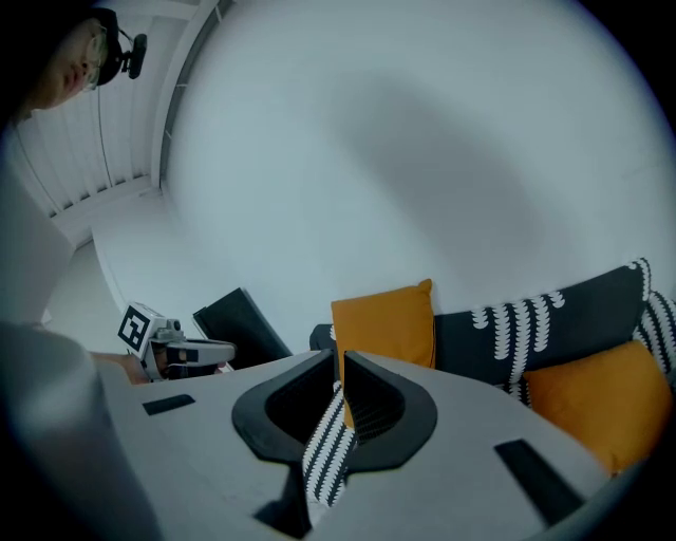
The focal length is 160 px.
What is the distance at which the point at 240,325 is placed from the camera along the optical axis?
1051 millimetres

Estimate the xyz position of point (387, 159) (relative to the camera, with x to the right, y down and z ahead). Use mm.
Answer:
(133, -331, 417)

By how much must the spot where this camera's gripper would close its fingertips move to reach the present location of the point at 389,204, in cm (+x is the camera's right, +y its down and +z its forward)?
(15.4, -25.7, 36.9)

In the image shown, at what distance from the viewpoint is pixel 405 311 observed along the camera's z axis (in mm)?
426

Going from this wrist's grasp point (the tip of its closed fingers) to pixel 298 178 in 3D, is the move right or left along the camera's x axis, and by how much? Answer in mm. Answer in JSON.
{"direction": "left", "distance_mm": 166}

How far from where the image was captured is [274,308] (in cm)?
103.5

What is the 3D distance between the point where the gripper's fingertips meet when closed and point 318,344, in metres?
0.833

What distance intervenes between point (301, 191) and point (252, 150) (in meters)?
0.355

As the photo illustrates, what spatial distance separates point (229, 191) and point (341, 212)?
2.358 feet

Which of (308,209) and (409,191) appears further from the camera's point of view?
(308,209)

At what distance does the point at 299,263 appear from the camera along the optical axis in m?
0.752

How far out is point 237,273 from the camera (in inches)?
41.40

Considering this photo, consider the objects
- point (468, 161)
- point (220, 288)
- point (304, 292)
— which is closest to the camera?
point (468, 161)

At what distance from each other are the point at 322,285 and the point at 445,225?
0.557 meters

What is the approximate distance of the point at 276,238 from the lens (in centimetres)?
74.9

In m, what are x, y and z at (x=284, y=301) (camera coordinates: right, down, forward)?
(-0.356, 0.200, 0.942)

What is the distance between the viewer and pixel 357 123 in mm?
400

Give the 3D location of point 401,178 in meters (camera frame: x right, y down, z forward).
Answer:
(0.176, -0.271, 0.423)

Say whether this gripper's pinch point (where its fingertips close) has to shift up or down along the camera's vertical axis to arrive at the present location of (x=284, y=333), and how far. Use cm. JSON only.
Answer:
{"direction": "down", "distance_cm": 43.9}

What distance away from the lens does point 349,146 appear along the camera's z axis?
0.445 m

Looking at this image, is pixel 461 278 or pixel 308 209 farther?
pixel 308 209

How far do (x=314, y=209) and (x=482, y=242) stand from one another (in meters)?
0.583

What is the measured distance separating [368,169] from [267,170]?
0.455m

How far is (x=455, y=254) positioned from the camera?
1.430ft

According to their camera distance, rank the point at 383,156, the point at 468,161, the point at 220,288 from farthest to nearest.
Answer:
the point at 220,288 → the point at 383,156 → the point at 468,161

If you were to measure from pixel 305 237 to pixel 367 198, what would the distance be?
0.310m

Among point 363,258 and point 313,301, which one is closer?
point 363,258
